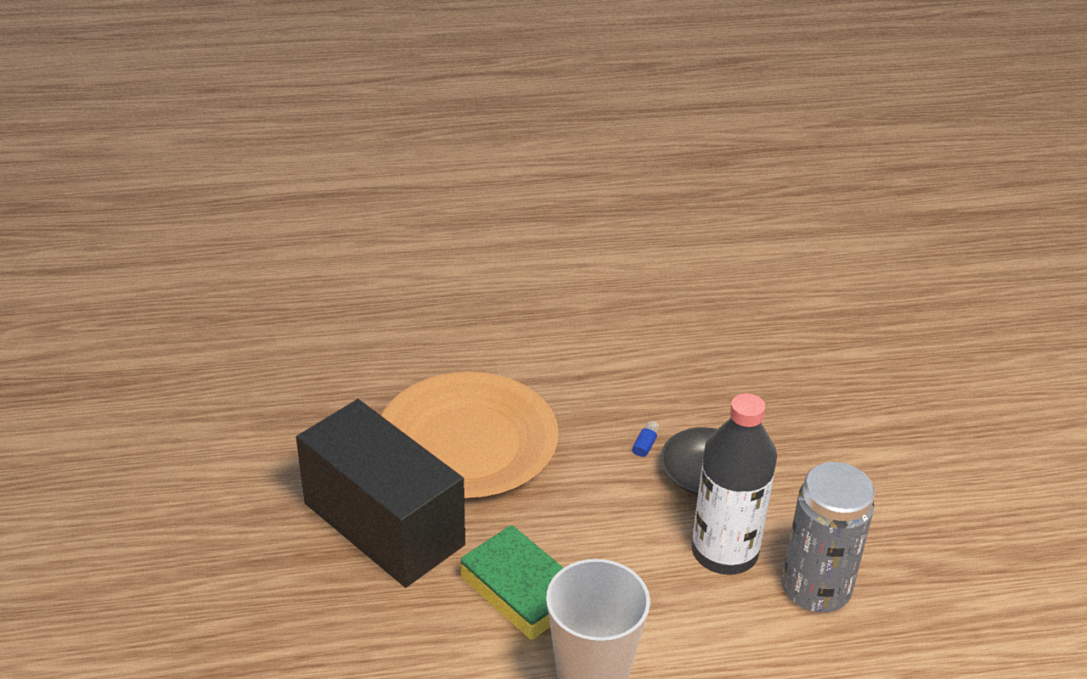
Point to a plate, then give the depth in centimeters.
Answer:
(479, 428), 146.4 centimeters

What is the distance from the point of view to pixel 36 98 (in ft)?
6.512

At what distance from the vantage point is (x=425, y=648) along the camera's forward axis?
124.4cm

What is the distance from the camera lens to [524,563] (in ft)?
4.226

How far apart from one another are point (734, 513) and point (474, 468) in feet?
0.967

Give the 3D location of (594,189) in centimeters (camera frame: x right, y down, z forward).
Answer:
(6.9, -20.2, 183.3)

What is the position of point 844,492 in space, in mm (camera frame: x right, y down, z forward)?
(268, 136, 1211)

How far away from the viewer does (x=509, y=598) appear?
1255mm

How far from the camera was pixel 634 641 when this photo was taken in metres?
1.141

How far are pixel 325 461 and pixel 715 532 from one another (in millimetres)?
376

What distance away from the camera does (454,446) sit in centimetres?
144.1

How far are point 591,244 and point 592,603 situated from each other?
0.639 metres

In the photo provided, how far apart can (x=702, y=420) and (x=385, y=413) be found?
13.55 inches

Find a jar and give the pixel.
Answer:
[828, 536]

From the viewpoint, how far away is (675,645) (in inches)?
49.32

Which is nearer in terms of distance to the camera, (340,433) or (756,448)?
(756,448)

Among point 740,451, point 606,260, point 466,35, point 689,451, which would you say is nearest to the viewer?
point 740,451

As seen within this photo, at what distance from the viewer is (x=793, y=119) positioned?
198.8 centimetres

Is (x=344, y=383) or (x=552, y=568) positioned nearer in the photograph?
(x=552, y=568)
